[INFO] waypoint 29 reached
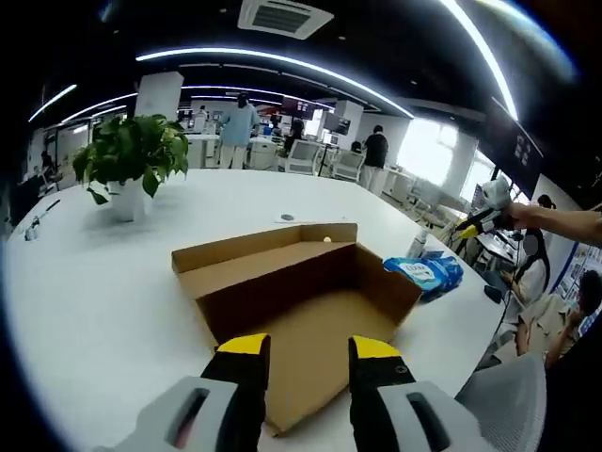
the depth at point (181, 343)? approx. 20 centimeters
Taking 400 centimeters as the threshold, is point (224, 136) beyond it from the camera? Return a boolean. false
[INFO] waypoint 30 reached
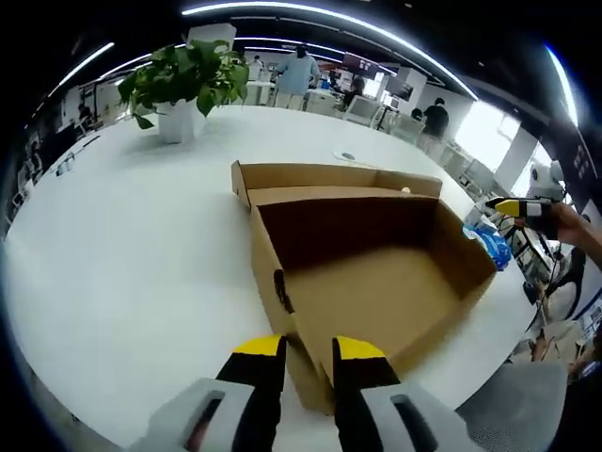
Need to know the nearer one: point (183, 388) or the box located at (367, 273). point (183, 388)
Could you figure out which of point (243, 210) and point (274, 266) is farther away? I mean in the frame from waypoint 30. point (243, 210)
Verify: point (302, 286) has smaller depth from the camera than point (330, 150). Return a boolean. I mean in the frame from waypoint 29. true
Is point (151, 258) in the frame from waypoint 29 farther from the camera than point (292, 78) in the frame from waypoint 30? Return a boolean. false
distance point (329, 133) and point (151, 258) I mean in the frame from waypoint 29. approx. 371 centimeters
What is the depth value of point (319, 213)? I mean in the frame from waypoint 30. approx. 18 centimeters
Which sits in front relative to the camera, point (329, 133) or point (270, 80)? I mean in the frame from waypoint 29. point (329, 133)
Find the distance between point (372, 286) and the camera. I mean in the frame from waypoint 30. approx. 22 centimeters
